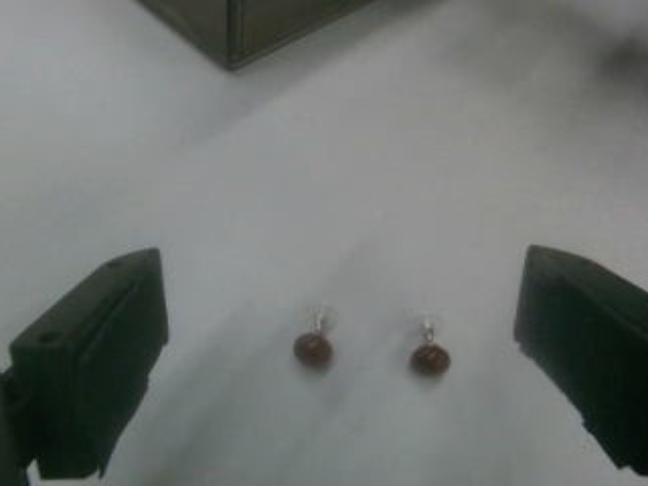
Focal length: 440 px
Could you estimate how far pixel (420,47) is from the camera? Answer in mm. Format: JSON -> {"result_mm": 227}
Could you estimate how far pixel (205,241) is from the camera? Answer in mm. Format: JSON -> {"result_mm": 144}
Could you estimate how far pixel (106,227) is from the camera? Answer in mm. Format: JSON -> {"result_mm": 139}
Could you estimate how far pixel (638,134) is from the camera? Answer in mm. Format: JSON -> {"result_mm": 224}
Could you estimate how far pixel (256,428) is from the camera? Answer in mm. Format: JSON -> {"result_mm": 118}
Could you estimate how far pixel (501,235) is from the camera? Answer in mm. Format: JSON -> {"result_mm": 171}
